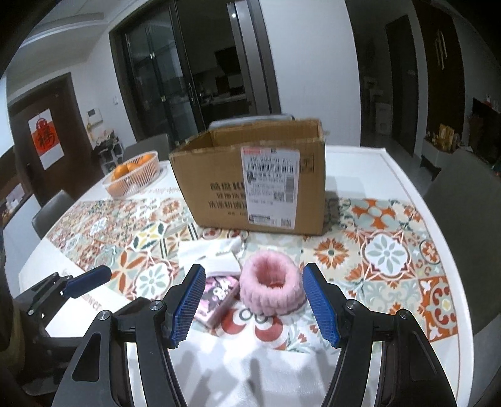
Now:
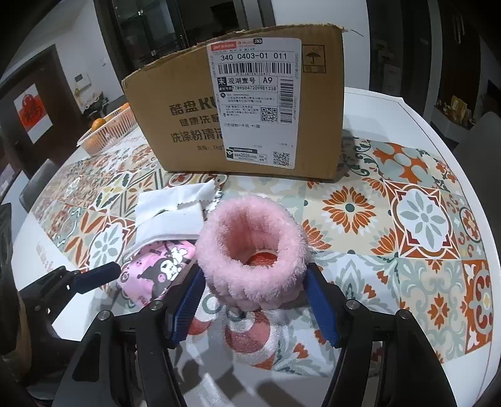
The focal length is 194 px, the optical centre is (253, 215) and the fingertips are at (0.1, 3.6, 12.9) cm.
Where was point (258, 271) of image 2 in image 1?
[276, 290]
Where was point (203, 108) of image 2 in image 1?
[235, 188]
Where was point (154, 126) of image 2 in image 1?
[195, 194]
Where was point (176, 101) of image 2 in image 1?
[215, 181]
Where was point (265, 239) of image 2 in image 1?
[277, 274]
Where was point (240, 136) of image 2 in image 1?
[259, 208]
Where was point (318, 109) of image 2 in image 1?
[309, 193]
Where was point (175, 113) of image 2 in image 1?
[213, 188]
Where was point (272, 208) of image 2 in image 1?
[281, 256]
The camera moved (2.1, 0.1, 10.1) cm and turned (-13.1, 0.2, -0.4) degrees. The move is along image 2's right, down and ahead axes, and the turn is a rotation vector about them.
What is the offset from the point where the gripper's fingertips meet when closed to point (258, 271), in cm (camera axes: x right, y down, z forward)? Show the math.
Match in image 1: (276, 290)
Lens distortion: too large to triangulate
Estimated depth ≈ 9.8 cm
Right of the camera = (x - centre x) * depth / focal length = (258 - 253) * 9.8 / 194 = 0.3 cm
Down from the camera = (y - centre y) * depth / focal length = (271 - 215) * 9.8 / 194 = 2.8 cm
From the fingertips = (right, down, depth) - fingertips = (0.3, 2.8, 9.8) - (0.1, 3.6, 12.9) = (0.2, -0.8, -3.1) cm
Between the fingers? maybe
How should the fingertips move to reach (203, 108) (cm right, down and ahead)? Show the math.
Match in image 1: (235, 188)
Lens distortion: too large to triangulate
Estimated depth ≈ 15.6 cm
Right of the camera ≈ -4.7 cm
Down from the camera ≈ -10.0 cm
From the fingertips = (right, down, depth) - fingertips = (-4.7, -10.0, 15.6) - (0.1, 3.6, 12.9) = (-4.8, -13.6, 2.7) cm
Between the fingers? no
